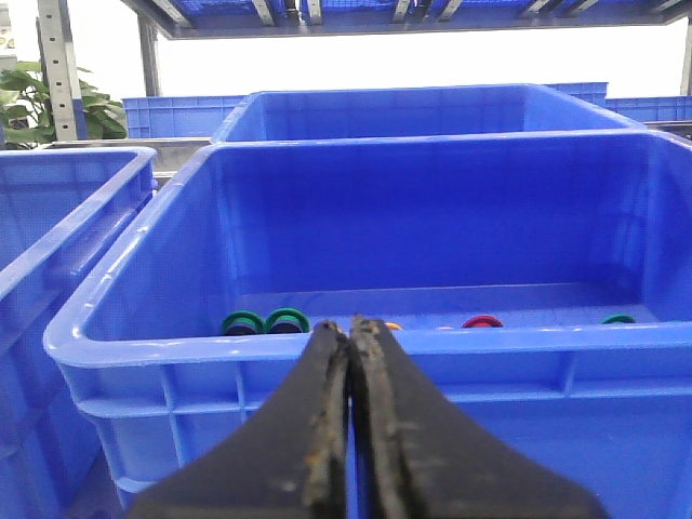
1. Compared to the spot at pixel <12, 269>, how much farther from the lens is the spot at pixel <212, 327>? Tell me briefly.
About 6.5 inches.
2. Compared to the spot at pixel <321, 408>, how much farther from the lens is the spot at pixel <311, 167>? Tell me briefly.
About 16.4 inches.
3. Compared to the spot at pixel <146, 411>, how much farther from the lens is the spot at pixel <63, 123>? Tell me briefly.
About 43.0 inches.
